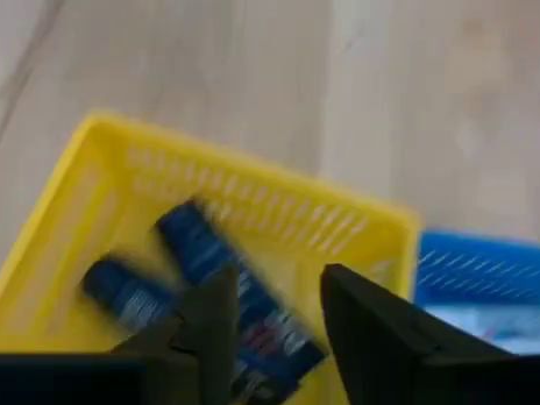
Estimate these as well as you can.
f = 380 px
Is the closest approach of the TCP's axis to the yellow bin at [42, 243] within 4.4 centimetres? No
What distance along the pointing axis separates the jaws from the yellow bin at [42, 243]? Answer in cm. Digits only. 4.2
